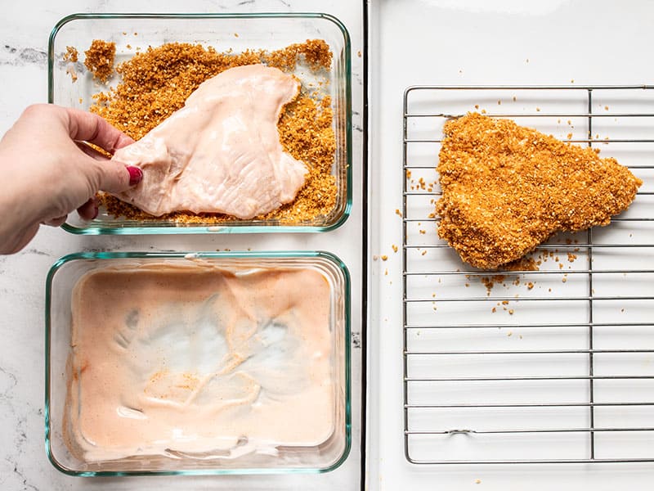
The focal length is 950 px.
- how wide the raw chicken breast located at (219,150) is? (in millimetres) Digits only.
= 98
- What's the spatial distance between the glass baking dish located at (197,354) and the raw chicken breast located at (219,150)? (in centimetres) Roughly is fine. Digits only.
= 15
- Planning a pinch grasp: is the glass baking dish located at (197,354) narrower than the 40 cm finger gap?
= yes
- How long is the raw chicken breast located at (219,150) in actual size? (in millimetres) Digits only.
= 146
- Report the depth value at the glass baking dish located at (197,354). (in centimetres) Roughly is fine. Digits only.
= 70
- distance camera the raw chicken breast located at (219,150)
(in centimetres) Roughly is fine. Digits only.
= 68
